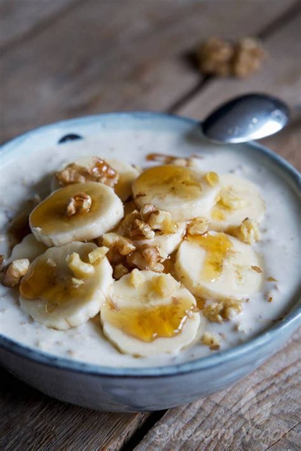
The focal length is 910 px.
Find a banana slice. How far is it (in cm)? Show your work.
Position in the image: (150, 314)
Opposite edges: (100, 310), (199, 319)
Size in the image = √((199 - 100)² + (319 - 310)²) = 99 px
True size ≈ 3.1 cm
Distance = focal length × true size / size in the image = 910 × 3.1 / 99 = 28.5 cm
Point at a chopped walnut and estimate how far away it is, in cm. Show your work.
Position in the image: (230, 57)
Opposite edges: (197, 58), (265, 55)
Size in the image = √((265 - 197)² + (58 - 55)²) = 68 px
True size ≈ 3.4 cm
Distance = focal length × true size / size in the image = 910 × 3.4 / 68 = 45.5 cm
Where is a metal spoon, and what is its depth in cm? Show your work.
Position in the image: (246, 118)
Opposite edges: (202, 129), (288, 109)
Size in the image = √((288 - 202)² + (129 - 109)²) = 88 px
True size ≈ 3.6 cm
Distance = focal length × true size / size in the image = 910 × 3.6 / 88 = 37.2 cm
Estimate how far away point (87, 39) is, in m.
0.49
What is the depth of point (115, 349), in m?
0.28
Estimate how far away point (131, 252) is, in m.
0.30
